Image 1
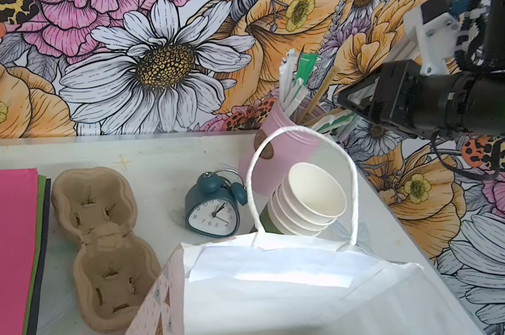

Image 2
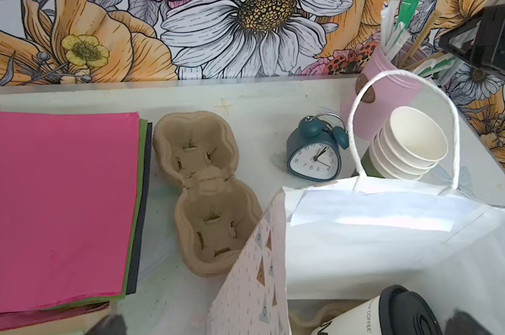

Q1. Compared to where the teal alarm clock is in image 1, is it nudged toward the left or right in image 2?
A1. right

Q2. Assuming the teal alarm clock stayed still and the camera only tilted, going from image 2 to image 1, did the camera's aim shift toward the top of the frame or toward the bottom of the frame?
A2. toward the top of the frame

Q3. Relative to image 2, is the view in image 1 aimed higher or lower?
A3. higher

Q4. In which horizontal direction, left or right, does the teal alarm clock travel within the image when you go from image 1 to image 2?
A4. right

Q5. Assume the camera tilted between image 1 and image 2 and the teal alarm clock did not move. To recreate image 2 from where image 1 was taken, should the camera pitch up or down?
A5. down

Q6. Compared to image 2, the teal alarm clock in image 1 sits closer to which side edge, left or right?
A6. left

